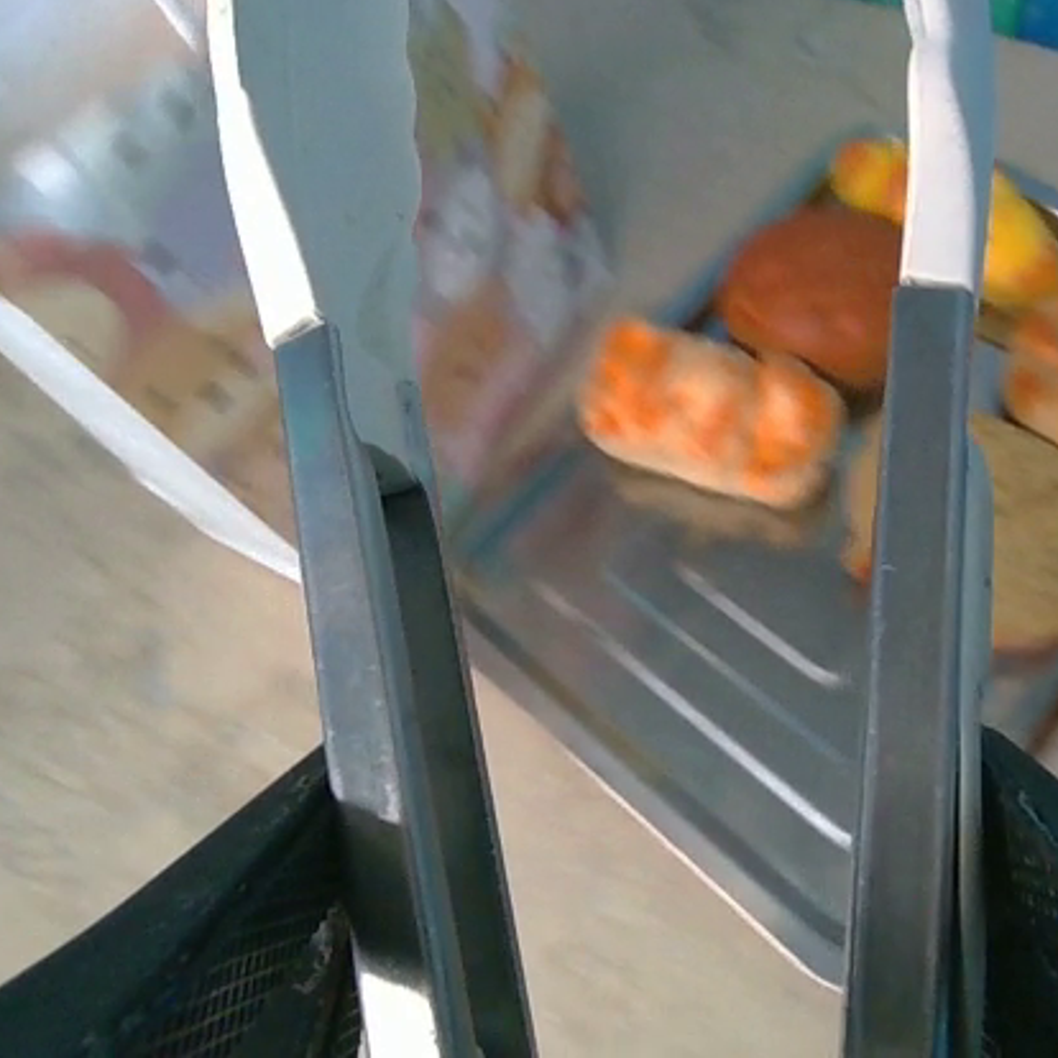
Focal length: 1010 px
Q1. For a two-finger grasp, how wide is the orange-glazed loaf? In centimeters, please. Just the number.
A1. 6.3

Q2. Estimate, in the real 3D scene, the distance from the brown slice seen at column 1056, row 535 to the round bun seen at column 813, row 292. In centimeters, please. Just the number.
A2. 14.2

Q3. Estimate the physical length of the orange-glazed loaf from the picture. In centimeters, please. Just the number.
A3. 11.1

